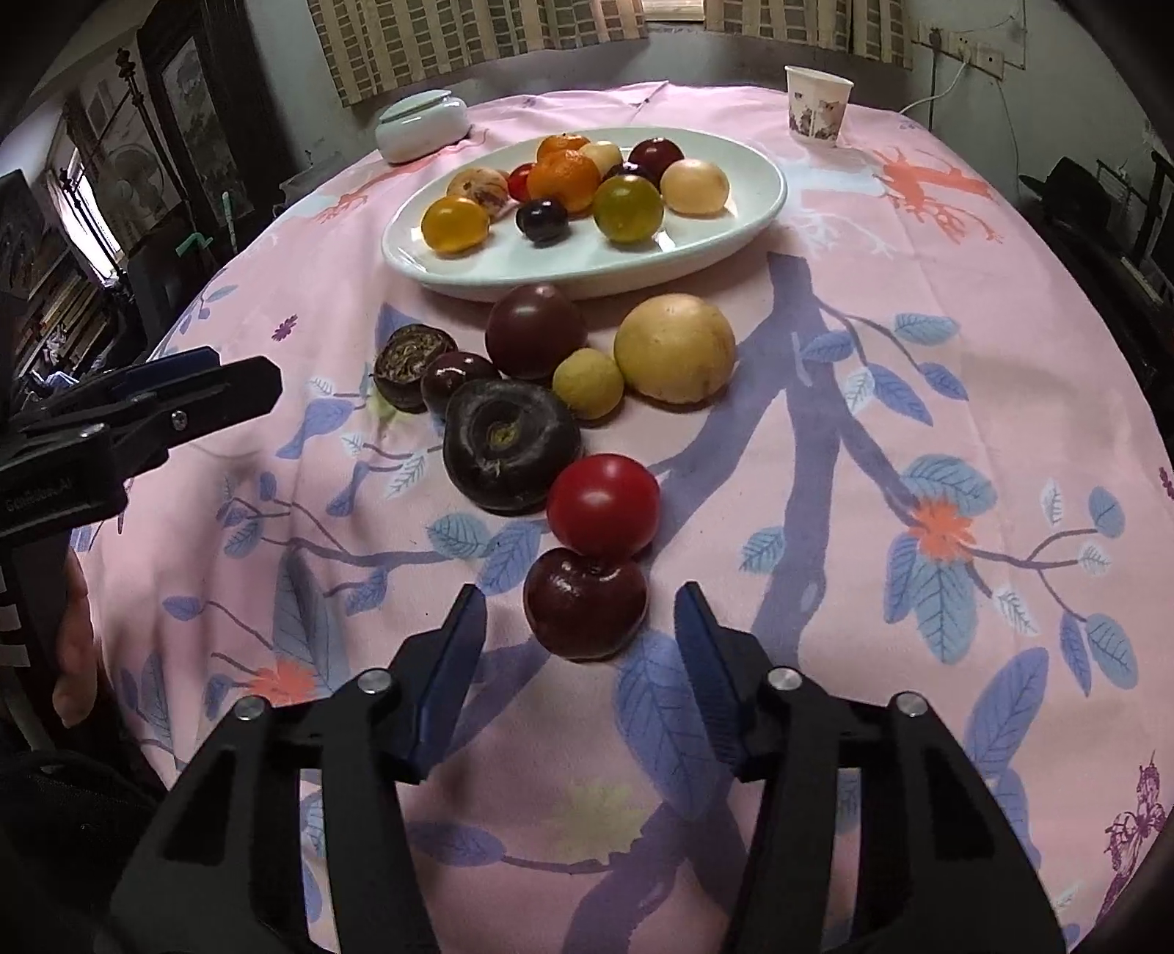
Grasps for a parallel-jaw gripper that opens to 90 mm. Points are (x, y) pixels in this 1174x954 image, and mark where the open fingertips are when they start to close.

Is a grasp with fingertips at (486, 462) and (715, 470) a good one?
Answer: No

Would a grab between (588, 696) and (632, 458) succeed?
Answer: Yes

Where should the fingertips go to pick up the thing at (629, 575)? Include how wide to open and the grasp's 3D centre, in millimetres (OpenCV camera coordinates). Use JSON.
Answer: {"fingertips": [[510, 551], [690, 578]], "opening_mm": 54, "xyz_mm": [4, 25, 129]}

